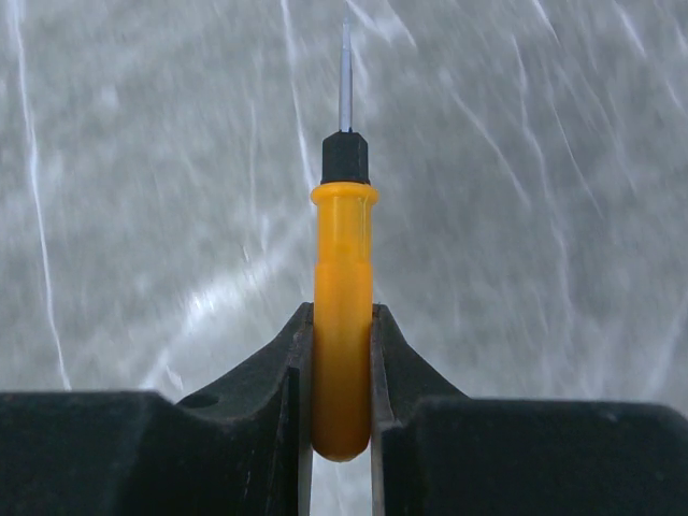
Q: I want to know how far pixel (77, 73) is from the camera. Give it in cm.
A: 19.9 centimeters
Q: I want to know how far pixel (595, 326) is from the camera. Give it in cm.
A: 19.9 centimeters
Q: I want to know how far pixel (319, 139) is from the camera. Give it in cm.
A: 19.7 centimeters
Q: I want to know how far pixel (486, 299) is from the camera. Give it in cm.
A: 20.0 centimeters
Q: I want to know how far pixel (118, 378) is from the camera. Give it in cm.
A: 21.2 centimeters
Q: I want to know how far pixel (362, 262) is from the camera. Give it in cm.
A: 12.6 centimeters
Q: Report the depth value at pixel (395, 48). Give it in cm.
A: 19.1 centimeters
